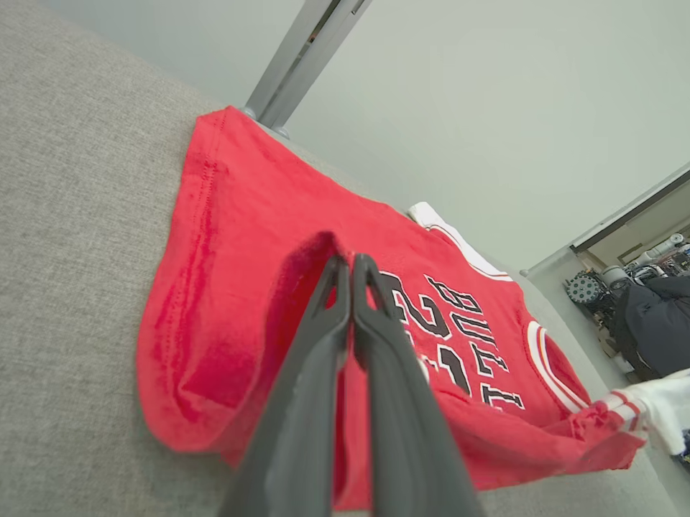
* **camera depth of the spot at pixel <192, 23>:** 495 millimetres.
* **the person at <688, 324> depth:** 1895 millimetres.
* **less depth (the spot at pixel <593, 434> vs the spot at pixel <535, 184>):** The spot at pixel <593, 434>.
* **depth reading for the spot at pixel <624, 485>:** 350 millimetres.
* **the spot at pixel <535, 184> → the person at <688, 324> length:** 1819 millimetres.
